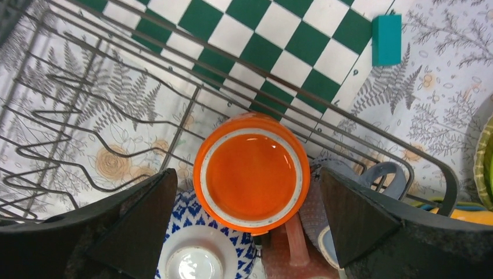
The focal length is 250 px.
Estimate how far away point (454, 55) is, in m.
0.273
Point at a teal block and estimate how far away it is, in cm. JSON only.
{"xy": [385, 23], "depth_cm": 25.5}
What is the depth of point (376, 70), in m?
0.274
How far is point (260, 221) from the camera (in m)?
0.175
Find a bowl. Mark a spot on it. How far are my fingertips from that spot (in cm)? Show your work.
Where the fingertips would meet: pixel (247, 173), depth: about 14.9 cm
Bowl: pixel (250, 165), depth: about 17.2 cm
Ahead = object depth - fingertip depth = 17.2 - 14.9 = 2.3 cm
Right of the fingertips: about 0.2 cm
Down from the fingertips: about -0.2 cm
Straight-line distance = sqrt(ahead^2 + right^2 + down^2) = sqrt(2.3^2 + 0.2^2 + (-0.2)^2) = 2.3 cm
